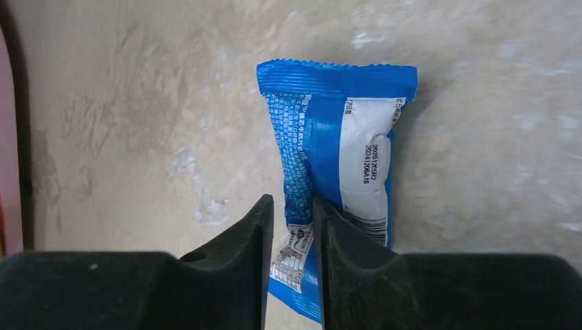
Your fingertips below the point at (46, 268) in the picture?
no

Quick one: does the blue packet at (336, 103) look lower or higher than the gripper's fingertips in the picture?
higher

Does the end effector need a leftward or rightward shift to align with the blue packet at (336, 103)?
right

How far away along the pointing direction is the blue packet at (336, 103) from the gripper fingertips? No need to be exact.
1cm

